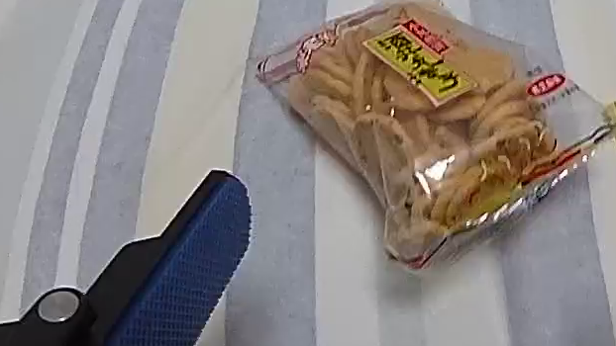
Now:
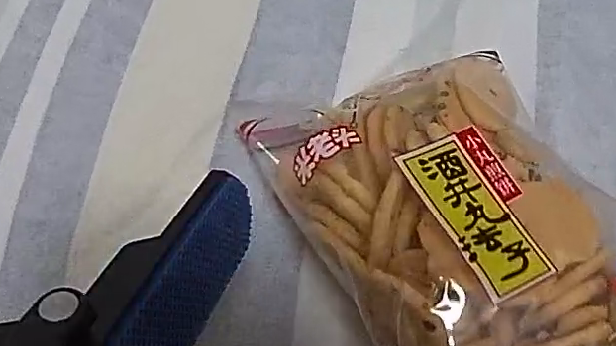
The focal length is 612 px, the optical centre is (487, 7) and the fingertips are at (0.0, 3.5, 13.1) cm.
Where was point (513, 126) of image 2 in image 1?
[448, 22]
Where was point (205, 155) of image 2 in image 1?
[234, 100]
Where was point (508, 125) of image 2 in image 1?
[443, 21]
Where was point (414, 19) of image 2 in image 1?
out of view
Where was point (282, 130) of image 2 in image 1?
[288, 64]
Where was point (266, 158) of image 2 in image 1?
[281, 87]
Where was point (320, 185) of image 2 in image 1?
[316, 77]
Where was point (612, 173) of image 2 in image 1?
[534, 47]
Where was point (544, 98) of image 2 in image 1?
[477, 19]
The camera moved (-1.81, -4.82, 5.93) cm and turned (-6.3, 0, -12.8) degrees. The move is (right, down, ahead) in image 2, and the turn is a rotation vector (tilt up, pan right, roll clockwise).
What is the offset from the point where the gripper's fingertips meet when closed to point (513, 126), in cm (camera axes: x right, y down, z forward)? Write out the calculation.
Same point in image 1: (448, 22)
Lens distortion: small
Corrected for the turn = (448, 22) rotated by (6.3, 0, 12.8) degrees = (453, -54)
Parallax in y = -54 - 126 = -180 px
Pixels from centre = -54 - 7 = -61 px
Depth = (focal length * move down - pixels from centre * move ahead) / parallax = (612 * (-4.82) - (-61) * 5.93) / (-180) = (-2949.84 - (-361.73)) / (-180) = -2588.11 / (-180) = 14.4 cm
Right of the camera = (x - centre x) * depth / focal length = (513 - 487) * 14.4 / 612 = 0.6 cm
Down from the camera = (y - centre y) * depth / focal length = (126 - 7) * 14.4 / 612 = 2.8 cm
From the fingertips = (right, down, depth) - fingertips = (0.6, 2.8, 14.4) - (0.0, 3.5, 13.1) = (0.6, -0.7, 1.3) cm
Between the fingers? maybe
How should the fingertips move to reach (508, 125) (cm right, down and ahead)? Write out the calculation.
Same point in image 1: (443, 21)
Lens distortion: small
Corrected for the turn = (443, 21) rotated by (6.3, 0, 12.8) degrees = (448, -56)
Parallax in y = -56 - 125 = -181 px
Pixels from centre = -56 - 7 = -63 px
Depth = (focal length * move down - pixels from centre * move ahead) / parallax = (612 * (-4.82) - (-63) * 5.93) / (-181) = (-2949.84 - (-373.59)) / (-181) = -2576.25 / (-181) = 14.2 cm
Right of the camera = (x - centre x) * depth / focal length = (508 - 487) * 14.2 / 612 = 0.5 cm
Down from the camera = (y - centre y) * depth / focal length = (125 - 7) * 14.2 / 612 = 2.7 cm
From the fingertips = (right, down, depth) - fingertips = (0.5, 2.7, 14.2) - (0.0, 3.5, 13.1) = (0.5, -0.8, 1.1) cm
Between the fingers? maybe
